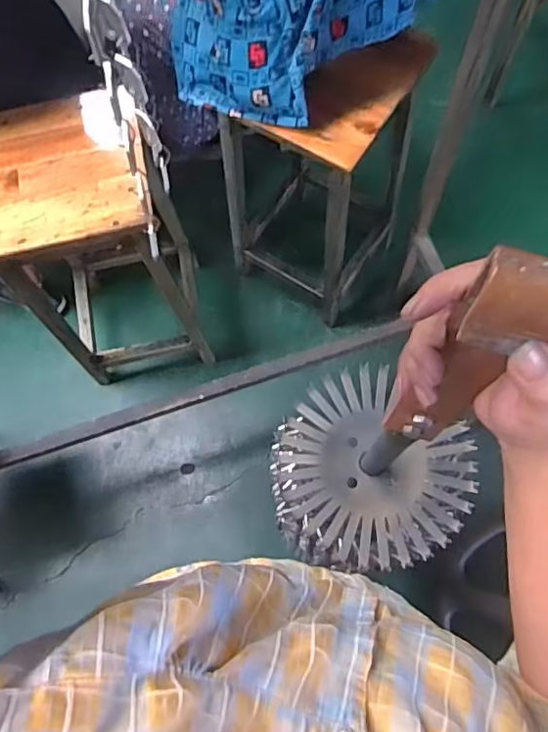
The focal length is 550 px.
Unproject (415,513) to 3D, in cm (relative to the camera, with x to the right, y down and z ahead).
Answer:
(14.7, 15.5, 56.9)

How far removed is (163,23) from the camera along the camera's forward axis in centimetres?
92.9

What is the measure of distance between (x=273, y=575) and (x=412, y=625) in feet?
0.30

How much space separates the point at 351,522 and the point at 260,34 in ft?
2.21

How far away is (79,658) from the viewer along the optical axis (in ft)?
0.63

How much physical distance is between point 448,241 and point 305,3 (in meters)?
1.26

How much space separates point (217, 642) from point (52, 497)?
1229 mm

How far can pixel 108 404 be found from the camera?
1481mm

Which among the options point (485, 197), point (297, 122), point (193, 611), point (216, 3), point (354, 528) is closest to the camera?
point (193, 611)

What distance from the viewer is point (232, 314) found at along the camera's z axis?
1.46 meters

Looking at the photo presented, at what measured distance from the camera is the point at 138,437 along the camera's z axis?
4.593ft

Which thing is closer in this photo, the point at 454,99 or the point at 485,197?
the point at 454,99

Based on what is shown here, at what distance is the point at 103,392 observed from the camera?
1.48m

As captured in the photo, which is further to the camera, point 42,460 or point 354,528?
point 42,460

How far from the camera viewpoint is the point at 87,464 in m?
1.37

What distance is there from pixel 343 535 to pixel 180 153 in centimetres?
116.4

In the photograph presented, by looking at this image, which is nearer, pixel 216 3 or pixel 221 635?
pixel 221 635

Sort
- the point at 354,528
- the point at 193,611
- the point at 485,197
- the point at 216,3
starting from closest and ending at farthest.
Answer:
the point at 193,611 → the point at 354,528 → the point at 216,3 → the point at 485,197

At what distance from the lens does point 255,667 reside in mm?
240

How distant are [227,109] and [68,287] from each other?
778 mm

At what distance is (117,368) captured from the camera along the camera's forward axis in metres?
1.45

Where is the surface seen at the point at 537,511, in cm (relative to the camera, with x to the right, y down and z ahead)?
(14.6, 8.0, 30.2)

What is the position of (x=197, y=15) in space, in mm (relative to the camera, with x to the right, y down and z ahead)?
(-119, -541, 878)
